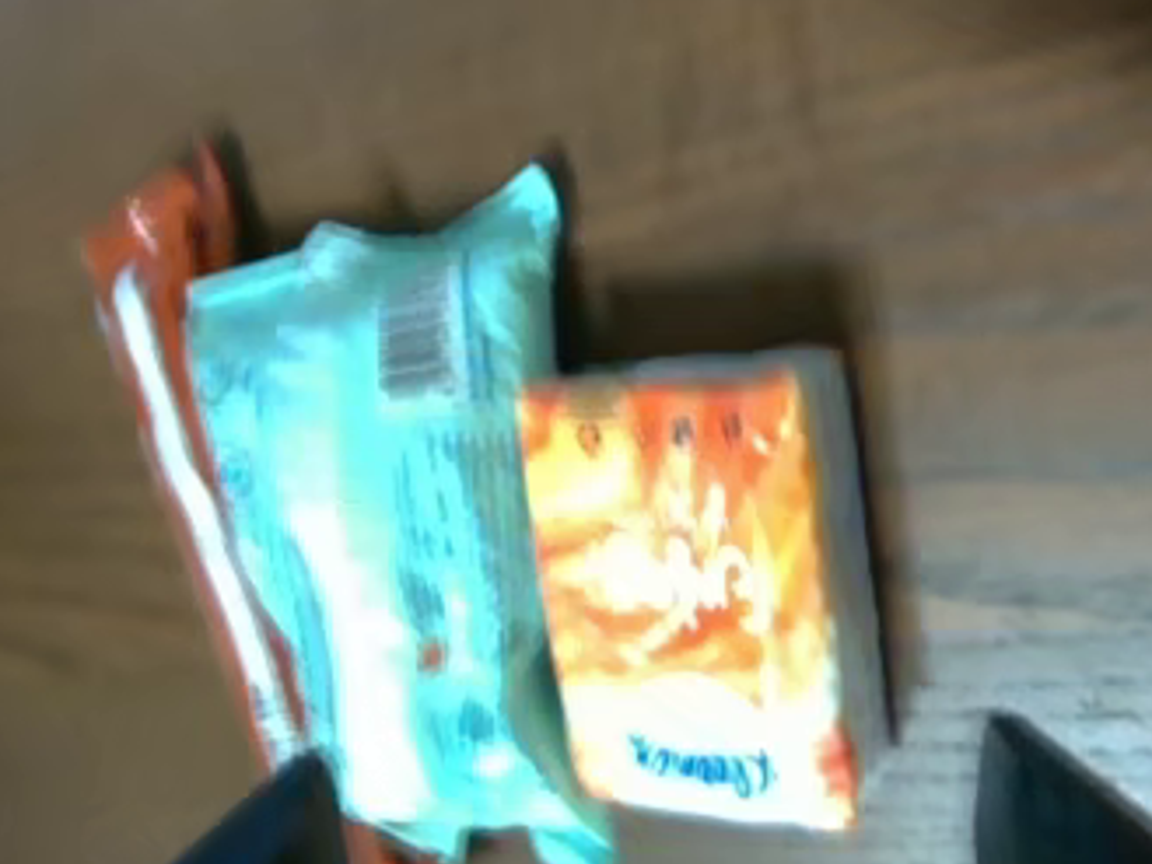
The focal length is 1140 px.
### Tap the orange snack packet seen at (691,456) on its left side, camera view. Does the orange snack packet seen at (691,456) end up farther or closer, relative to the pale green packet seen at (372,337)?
farther

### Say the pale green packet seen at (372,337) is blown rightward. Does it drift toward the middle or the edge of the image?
the middle

